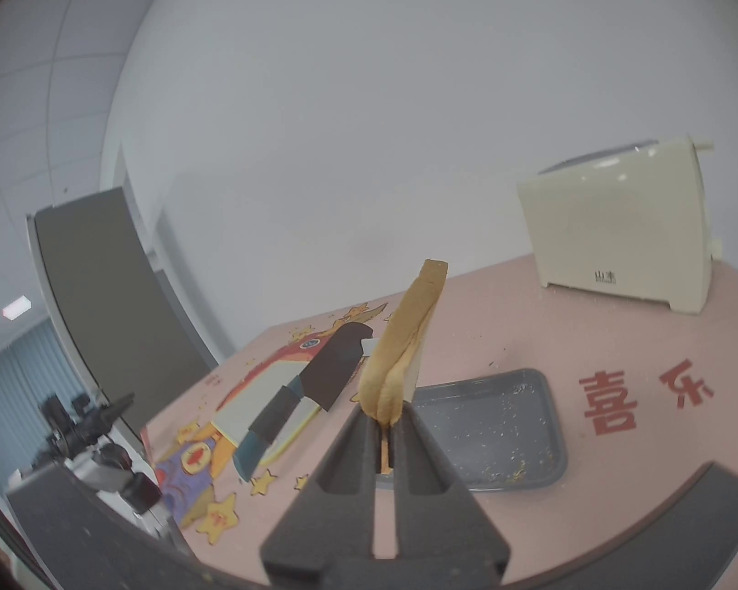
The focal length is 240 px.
the point at <516, 482> depth value: 114 mm
the point at <498, 315> vs the point at <516, 360> closest: the point at <516, 360>
the point at <451, 221>-the point at <258, 317> closer to camera: the point at <451, 221>
the point at <451, 221> ↔ the point at <351, 354> distance: 334 mm
the point at <258, 317> to the point at <516, 482> dist: 993 mm
the point at <241, 108> camera distance: 546 mm
distance from camera to the point at <351, 354>: 352 mm
